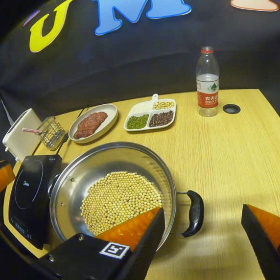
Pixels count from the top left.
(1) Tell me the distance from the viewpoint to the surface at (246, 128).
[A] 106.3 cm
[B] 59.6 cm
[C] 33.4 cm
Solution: C
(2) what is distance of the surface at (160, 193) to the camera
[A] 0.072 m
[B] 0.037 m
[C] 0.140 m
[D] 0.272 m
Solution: D
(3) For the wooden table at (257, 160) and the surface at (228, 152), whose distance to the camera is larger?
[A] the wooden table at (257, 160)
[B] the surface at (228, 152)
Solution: B
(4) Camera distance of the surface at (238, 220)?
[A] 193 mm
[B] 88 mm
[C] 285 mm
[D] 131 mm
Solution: A
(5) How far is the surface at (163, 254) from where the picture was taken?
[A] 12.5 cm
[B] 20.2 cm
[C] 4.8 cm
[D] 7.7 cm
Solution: B
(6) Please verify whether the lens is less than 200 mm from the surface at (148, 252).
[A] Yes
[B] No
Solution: A
